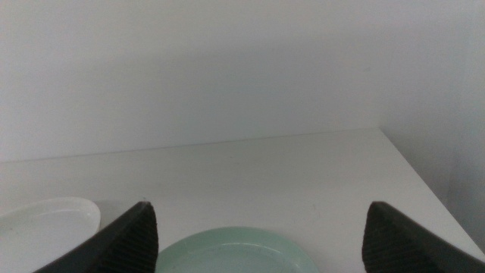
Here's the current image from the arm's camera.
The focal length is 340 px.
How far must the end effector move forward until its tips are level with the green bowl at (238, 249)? I'd say 21.6 centimeters.
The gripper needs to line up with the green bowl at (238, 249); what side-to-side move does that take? Something like 1.0 centimeters to the left.
